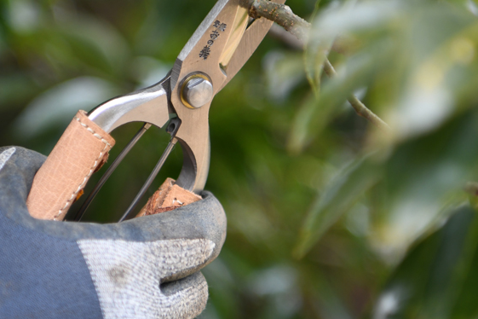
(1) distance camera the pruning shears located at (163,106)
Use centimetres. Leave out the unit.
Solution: 25.8
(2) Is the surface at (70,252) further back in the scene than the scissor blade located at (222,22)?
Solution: no
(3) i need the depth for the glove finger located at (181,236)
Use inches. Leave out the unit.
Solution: 9.5
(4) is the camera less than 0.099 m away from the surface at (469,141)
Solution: no
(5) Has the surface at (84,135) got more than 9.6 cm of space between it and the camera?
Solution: yes
